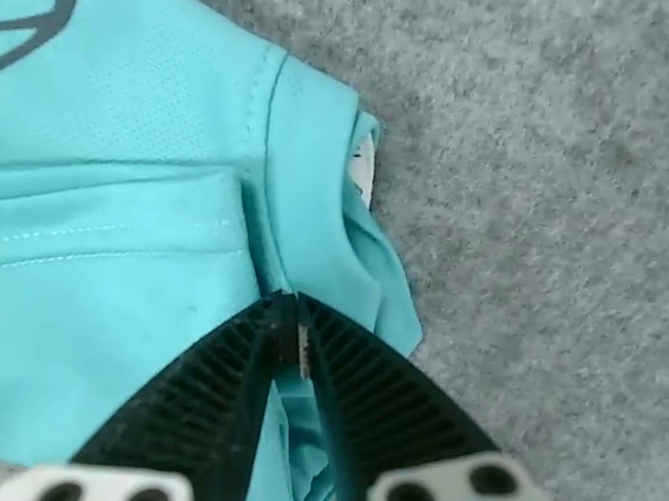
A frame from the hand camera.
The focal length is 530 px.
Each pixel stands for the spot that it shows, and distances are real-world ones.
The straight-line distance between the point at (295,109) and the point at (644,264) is 0.113 meters.
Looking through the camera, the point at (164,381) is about 0.099 meters away.
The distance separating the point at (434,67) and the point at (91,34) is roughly 0.087 meters.
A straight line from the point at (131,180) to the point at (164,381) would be 0.060 meters long.
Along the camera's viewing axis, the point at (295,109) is 0.132 meters out.
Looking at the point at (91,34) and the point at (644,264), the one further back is the point at (644,264).
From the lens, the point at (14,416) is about 0.147 meters away.
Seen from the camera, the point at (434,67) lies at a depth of 0.142 meters.
